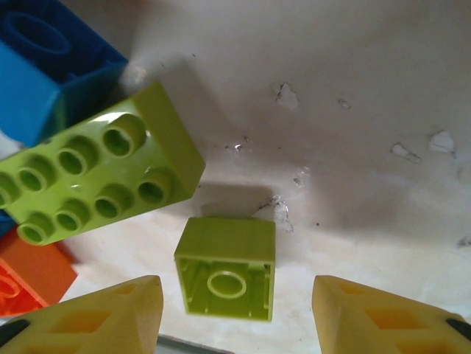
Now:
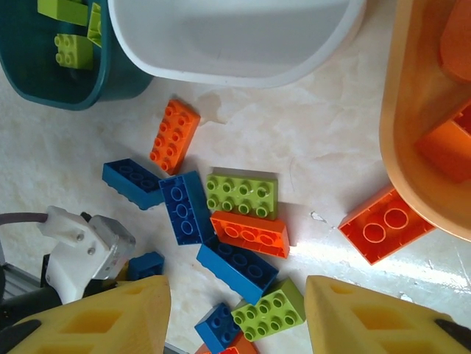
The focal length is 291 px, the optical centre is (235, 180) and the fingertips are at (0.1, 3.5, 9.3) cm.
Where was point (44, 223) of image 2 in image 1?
out of view
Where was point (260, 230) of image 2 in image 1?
out of view
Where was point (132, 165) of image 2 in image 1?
out of view
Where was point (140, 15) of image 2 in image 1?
out of view
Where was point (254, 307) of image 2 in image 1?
[43, 159]
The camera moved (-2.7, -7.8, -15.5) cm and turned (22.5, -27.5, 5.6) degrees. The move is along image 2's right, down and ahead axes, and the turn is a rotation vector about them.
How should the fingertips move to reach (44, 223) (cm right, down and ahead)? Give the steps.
Match in image 1: out of view, so can't triangulate
Depth ≈ 24.0 cm
Right of the camera ≈ -16.0 cm
Down from the camera ≈ 3.6 cm
From the fingertips = (right, down, depth) − fingertips = (-16.0, 3.6, 24.0) − (0.1, 3.5, 9.3) = (-16.1, 0.1, 14.7) cm
Would the fingertips close on that exact spot? no
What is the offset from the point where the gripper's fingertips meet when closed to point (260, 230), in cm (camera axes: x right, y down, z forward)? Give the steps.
Match in image 1: out of view, so can't triangulate
Depth ≈ 23.1 cm
Right of the camera = (x − centre x) × depth ÷ focal length = (260 − 235) × 23.1 ÷ 291 = 2.0 cm
Down from the camera = (y − centre y) × depth ÷ focal length = (230 − 180) × 23.1 ÷ 291 = 4.0 cm
From the fingertips = (right, down, depth) − fingertips = (2.0, 4.0, 23.1) − (0.1, 3.5, 9.3) = (1.9, 0.5, 13.8) cm
Would the fingertips close on that exact spot? no
